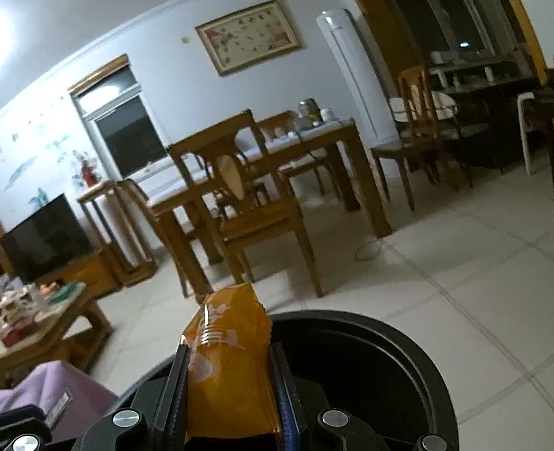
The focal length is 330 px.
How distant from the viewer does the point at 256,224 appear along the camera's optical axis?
1.690 m

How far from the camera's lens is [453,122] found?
2.269 m

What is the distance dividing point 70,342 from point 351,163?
2.190 meters

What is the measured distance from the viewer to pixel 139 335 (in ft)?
6.784

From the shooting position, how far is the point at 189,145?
1451mm

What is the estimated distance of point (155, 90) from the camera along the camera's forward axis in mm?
3289

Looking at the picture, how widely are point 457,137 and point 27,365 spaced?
133.12 inches

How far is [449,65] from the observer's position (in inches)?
118.67

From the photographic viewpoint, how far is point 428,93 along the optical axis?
7.200ft

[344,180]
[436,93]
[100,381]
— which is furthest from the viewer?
[344,180]

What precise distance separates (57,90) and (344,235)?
350.3cm

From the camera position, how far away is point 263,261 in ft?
8.072

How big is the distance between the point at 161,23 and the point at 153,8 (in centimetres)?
23.5

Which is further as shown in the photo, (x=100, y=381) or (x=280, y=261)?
(x=280, y=261)

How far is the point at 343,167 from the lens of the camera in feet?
8.899

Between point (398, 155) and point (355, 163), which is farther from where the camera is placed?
point (398, 155)

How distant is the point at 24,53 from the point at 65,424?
3.698 meters

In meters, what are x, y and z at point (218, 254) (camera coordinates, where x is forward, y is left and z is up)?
(2.864, 0.509, -0.249)

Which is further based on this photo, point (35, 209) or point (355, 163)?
point (35, 209)

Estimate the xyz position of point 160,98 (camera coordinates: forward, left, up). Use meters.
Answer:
(3.326, 1.214, 1.435)

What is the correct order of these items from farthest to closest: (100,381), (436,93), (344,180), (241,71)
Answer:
(241,71) > (344,180) > (436,93) > (100,381)

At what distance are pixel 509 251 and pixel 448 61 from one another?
9.136 feet

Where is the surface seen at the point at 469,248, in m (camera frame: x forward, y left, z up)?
(1.590, -1.051, -0.083)
